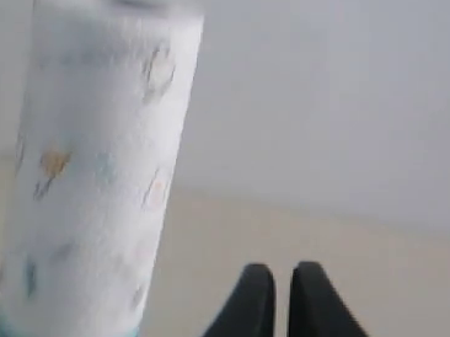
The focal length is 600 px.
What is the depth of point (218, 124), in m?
0.691
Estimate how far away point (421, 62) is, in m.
0.672
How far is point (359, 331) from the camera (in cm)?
8.8
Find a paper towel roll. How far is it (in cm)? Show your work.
Location: (113, 52)
Edge pixels: (9, 215), (158, 240)
Apparent span = sqrt((158 - 9)^2 + (240 - 215)^2) = 151 px
Physical span ≈ 7.8 cm
Depth = focal length * physical span / apparent span = 600 * 7.8 / 151 = 31.0 cm
